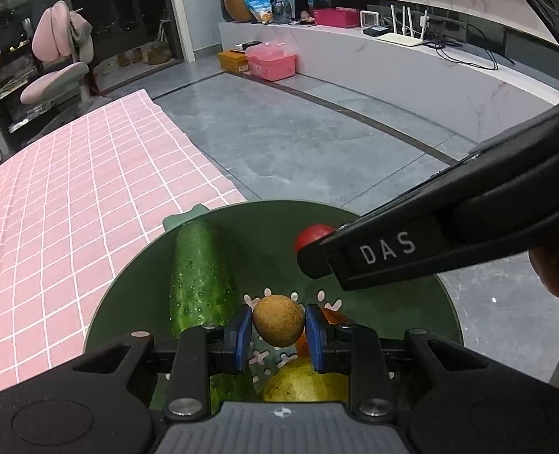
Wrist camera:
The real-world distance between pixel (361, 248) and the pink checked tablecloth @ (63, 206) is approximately 45.6 cm.
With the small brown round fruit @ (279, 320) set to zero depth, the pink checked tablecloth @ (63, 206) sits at 25.4 cm.
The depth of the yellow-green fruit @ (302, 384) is 14.4 cm.
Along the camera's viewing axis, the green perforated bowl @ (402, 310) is 17.5 cm out.
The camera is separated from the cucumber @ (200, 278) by 17.0 cm.
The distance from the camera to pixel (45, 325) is 25.2 cm.
